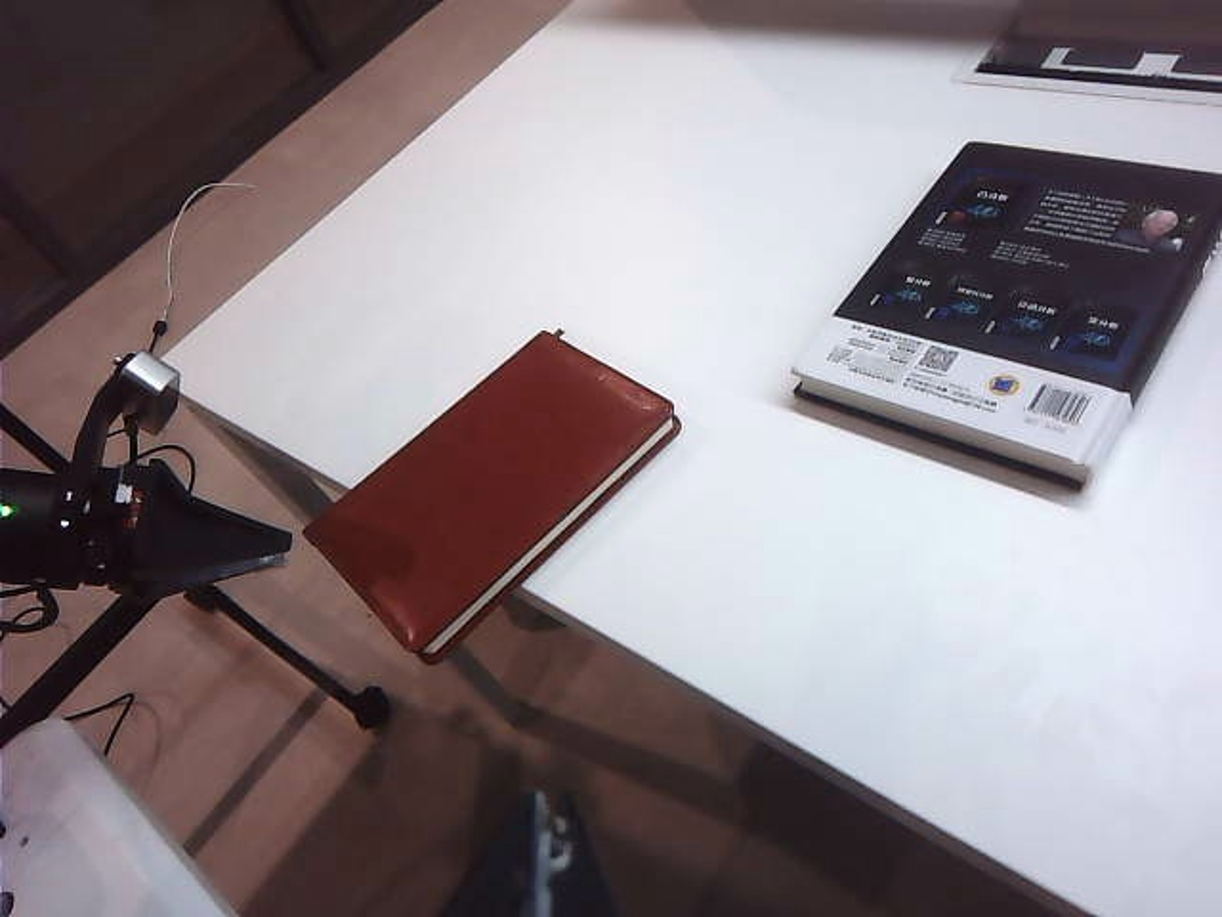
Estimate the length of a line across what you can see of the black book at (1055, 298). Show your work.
True size ≈ 17.6 cm
Opposite edges: (889, 243), (1170, 337)
Size in the image = √((1170 − 889)² + (337 − 243)²) = 296 px
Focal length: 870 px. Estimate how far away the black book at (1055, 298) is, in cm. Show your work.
Depth = focal length × true size / size in the image = 870 × 17.6 / 296 = 51.7 cm
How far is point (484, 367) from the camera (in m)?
0.663
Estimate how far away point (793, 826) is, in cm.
111.0
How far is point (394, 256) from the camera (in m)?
0.800
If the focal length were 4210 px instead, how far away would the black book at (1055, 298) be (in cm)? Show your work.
Depth = focal length × true size / size in the image = 4210 × 17.6 / 296 = 250.3 cm
